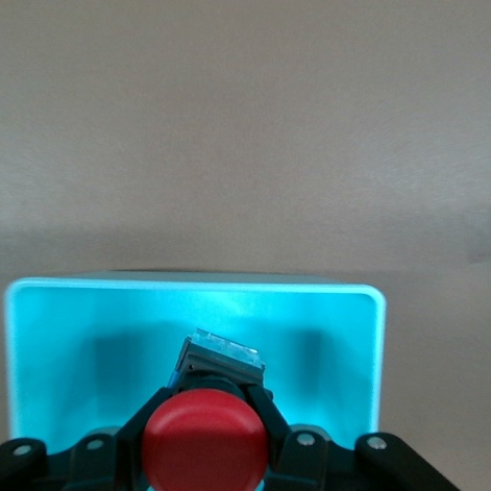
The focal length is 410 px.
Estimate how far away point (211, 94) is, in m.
0.213
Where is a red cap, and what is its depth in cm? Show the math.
Pixel: (205, 438)
Edge pixels: (142, 444), (267, 444)
Span in the image = 267 - 142 = 125 px
Physical span ≈ 3.7 cm
Depth = focal length · physical span / span in the image = 410 · 3.7 / 125 = 12.1 cm
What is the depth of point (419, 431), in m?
0.233
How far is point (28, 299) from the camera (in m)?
0.161
